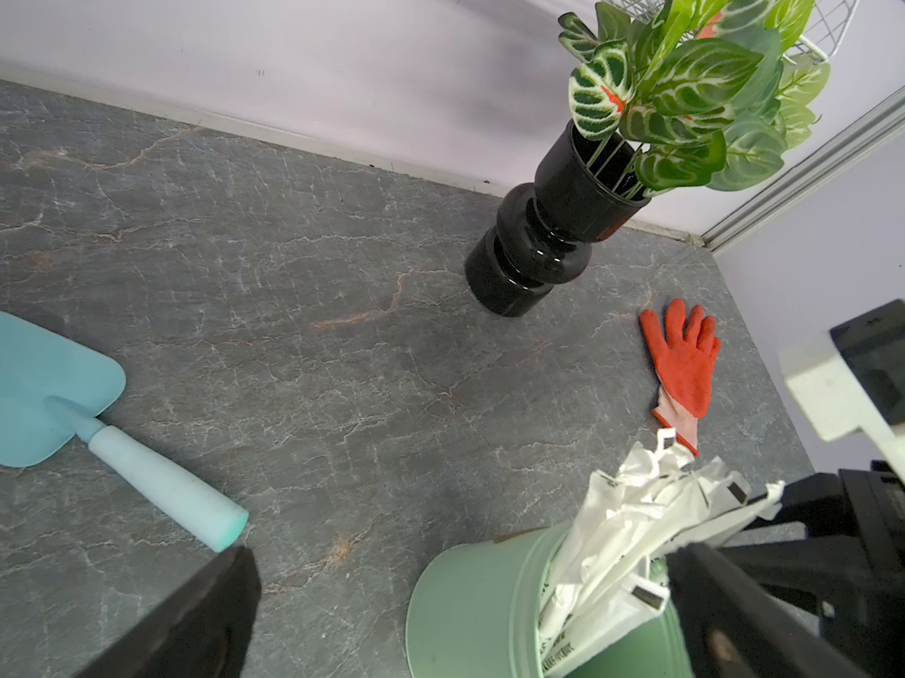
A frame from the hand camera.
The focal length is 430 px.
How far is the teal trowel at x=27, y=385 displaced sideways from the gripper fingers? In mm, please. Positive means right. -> -261
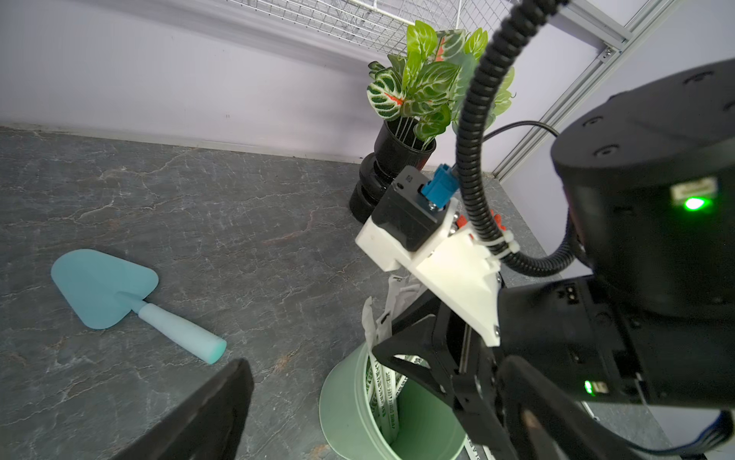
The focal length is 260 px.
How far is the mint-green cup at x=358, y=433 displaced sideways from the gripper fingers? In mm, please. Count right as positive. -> -11
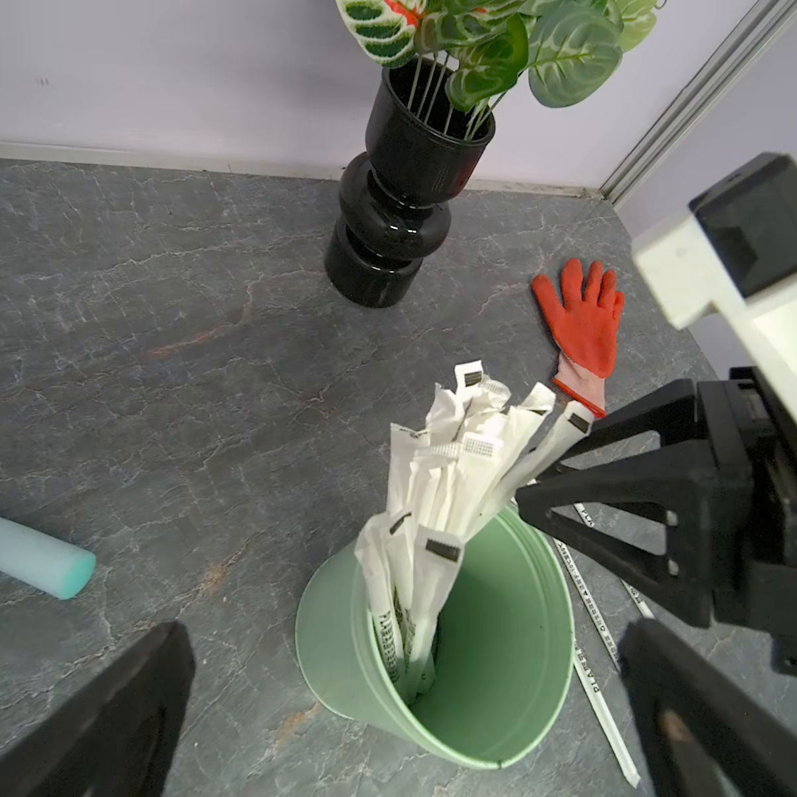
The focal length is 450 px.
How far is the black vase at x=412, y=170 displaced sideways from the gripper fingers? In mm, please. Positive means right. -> 11
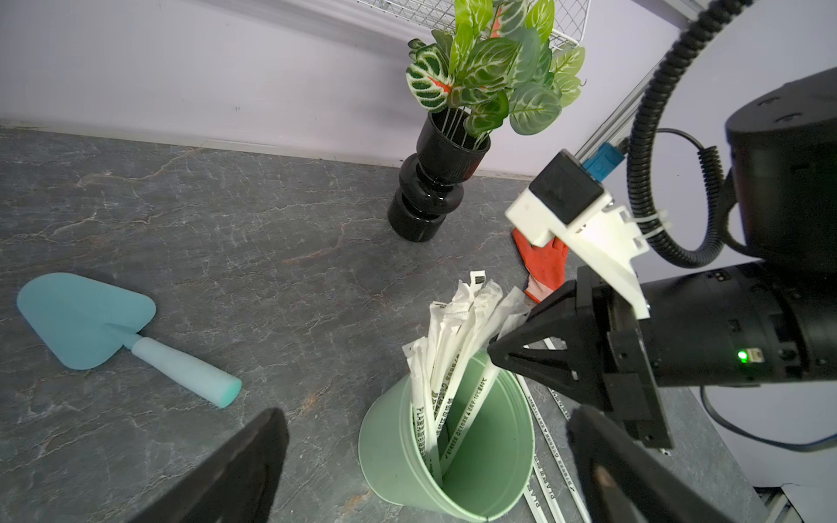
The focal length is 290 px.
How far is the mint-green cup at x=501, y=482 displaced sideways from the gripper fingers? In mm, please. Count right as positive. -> 61
